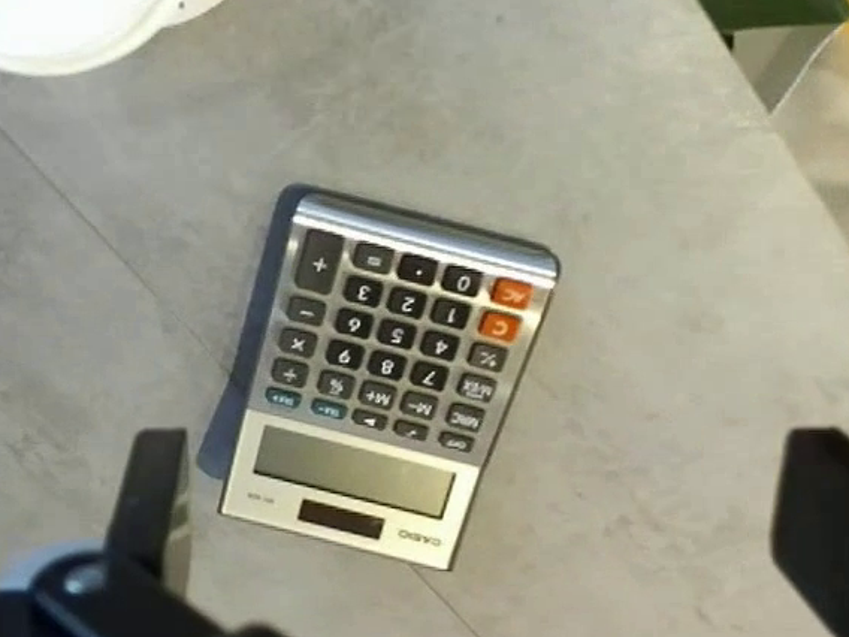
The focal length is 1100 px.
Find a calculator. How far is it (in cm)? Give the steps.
Location: (413, 293)
Endpoints: (262, 348), (505, 412)
Apparent size = sqrt((505 - 262)^2 + (412 - 348)^2) = 251 px
Physical size ≈ 9.7 cm
Distance from the camera = focal length * physical size / apparent size = 1100 * 9.7 / 251 = 42.5 cm
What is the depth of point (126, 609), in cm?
10.9
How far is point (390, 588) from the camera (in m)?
0.495
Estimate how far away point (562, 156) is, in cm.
38.7
